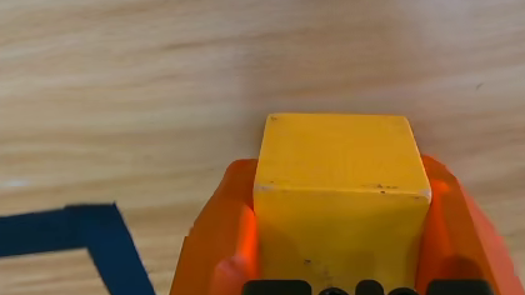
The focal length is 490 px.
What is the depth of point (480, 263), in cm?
9.7
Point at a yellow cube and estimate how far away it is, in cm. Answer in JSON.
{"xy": [340, 188], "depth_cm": 11.4}
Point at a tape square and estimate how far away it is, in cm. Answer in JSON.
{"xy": [26, 294], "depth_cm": 20.2}
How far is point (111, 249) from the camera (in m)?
0.187
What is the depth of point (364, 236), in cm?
12.0
